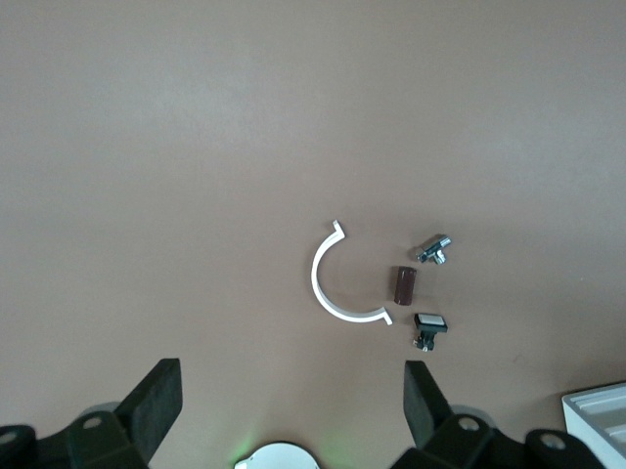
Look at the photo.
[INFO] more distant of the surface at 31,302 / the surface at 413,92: surface at 31,302
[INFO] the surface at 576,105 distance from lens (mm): 586
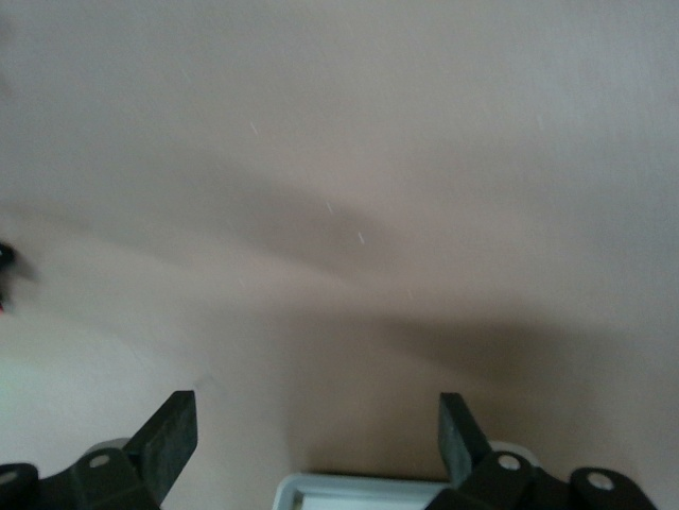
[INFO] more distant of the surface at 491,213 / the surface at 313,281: surface at 313,281
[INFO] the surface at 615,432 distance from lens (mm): 282
